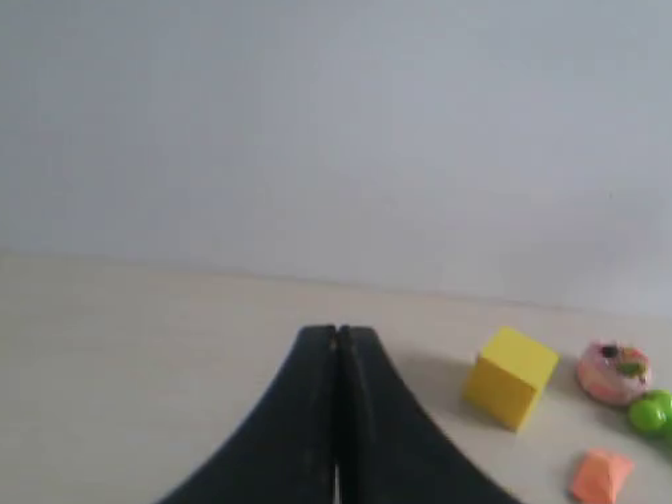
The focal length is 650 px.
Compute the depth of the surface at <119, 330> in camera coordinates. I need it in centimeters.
approximately 64.3 centimeters

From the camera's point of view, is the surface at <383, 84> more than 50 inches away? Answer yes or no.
no

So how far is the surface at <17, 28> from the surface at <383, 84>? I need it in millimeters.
approximately 328 millimeters

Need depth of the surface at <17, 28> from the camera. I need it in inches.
approximately 22.2 inches

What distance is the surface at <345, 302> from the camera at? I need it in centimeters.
approximately 73.8 centimeters

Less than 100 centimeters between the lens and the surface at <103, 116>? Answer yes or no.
yes

